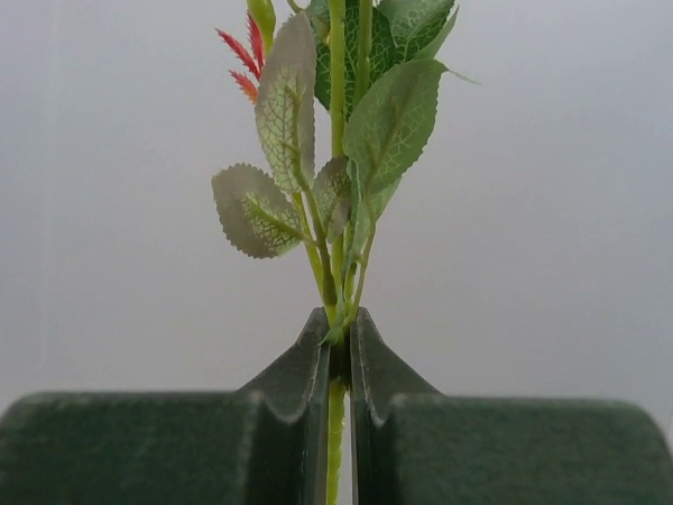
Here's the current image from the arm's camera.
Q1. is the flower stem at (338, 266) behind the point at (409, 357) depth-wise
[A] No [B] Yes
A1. A

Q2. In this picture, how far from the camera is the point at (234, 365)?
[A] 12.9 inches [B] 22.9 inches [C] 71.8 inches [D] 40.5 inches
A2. B

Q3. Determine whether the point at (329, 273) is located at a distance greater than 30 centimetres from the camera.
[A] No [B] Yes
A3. A

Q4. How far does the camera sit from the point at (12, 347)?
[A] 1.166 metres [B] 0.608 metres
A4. B

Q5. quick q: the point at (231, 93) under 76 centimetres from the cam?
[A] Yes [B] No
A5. A

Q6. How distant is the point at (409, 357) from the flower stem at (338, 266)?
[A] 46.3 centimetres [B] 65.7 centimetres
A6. A

